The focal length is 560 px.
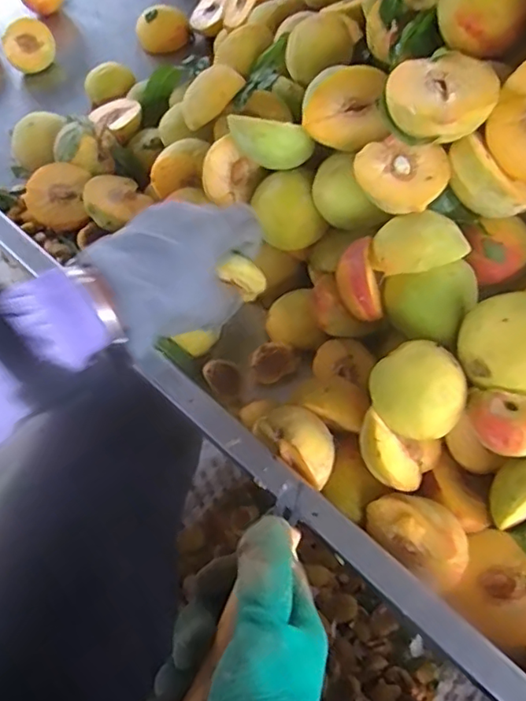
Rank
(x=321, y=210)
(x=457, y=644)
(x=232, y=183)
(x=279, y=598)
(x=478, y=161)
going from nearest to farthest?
(x=279, y=598) → (x=457, y=644) → (x=478, y=161) → (x=321, y=210) → (x=232, y=183)

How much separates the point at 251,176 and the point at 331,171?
0.09m

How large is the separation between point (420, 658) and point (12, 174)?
67.0 cm

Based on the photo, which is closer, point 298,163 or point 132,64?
point 298,163

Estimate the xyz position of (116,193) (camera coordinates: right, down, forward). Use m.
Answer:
(-0.136, -0.146, 0.514)

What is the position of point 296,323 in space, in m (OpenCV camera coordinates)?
(0.027, -0.022, 0.448)

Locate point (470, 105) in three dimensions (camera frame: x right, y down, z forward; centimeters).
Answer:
(12.5, -14.8, 33.5)

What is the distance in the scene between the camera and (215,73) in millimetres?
477

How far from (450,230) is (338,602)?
42.6 cm

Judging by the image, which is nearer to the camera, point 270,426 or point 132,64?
point 270,426

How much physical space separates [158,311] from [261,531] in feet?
0.49

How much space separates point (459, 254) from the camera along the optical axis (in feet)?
1.16

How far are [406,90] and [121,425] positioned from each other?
34.4 centimetres

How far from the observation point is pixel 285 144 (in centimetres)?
41.1

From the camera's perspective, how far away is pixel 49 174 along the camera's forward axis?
521 millimetres

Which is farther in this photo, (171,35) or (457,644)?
(171,35)

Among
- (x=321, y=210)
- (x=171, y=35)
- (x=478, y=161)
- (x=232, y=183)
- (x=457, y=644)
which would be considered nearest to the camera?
(x=457, y=644)

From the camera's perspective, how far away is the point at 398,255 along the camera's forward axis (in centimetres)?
36.2

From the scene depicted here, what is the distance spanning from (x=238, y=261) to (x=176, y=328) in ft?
0.23

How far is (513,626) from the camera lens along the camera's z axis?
334 millimetres

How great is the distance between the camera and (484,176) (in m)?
0.35

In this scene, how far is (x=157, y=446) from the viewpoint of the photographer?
19.45 inches

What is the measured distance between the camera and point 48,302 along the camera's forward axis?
1.032 ft
